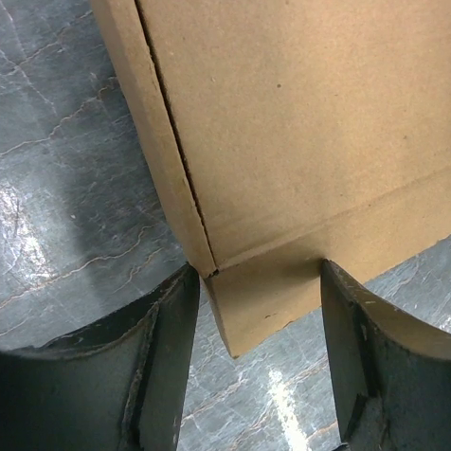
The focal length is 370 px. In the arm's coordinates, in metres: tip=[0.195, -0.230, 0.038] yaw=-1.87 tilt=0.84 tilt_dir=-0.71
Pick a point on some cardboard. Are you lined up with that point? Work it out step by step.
Cardboard: at (346, 129)
Going straight down, the gripper lands at: (258, 273)
Gap right in the picture ≈ 0.022 m
Gap up in the picture ≈ 0.054 m
Picture right, in the arm's axes = (cos(yaw), sin(yaw)) = (cos(-1.87), sin(-1.87)) = (-0.295, -0.956)
Picture up, in the arm's axes = (-sin(yaw), cos(yaw)) = (0.956, -0.295)
Move = gap right × picture right + gap up × picture up = 0.022 × (-0.295, -0.956) + 0.054 × (0.956, -0.295) = (0.045, -0.037) m
Goal = tip + move = (0.195, -0.230) + (0.045, -0.037) = (0.240, -0.267) m
Length of the move = √(0.045² + (-0.037)²) = 0.058 m
Lined up (within 0.02 m)? 0.058 ≥ 0.02, so no
